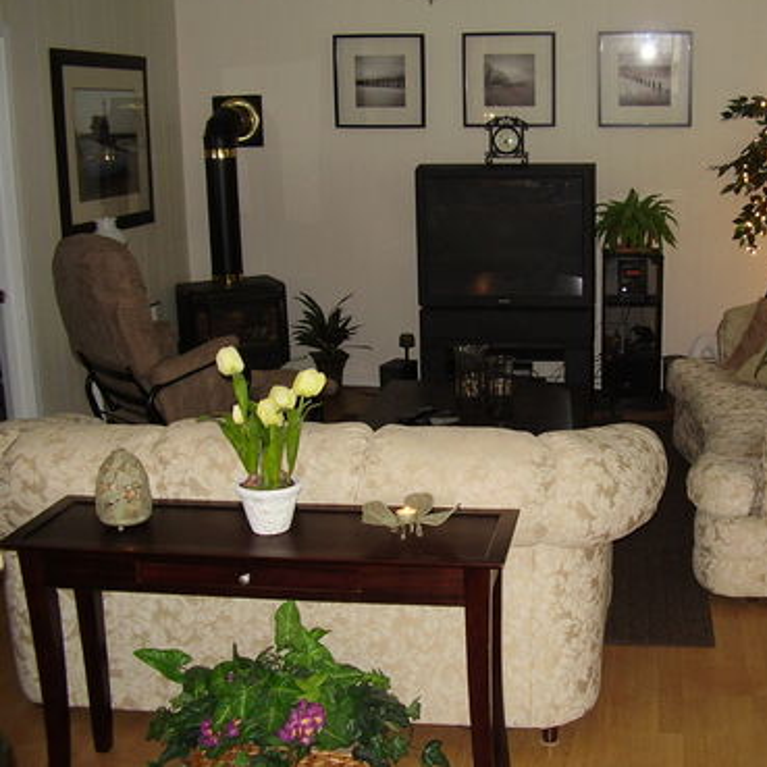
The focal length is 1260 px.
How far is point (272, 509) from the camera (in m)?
3.15
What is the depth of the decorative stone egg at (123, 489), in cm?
318.4
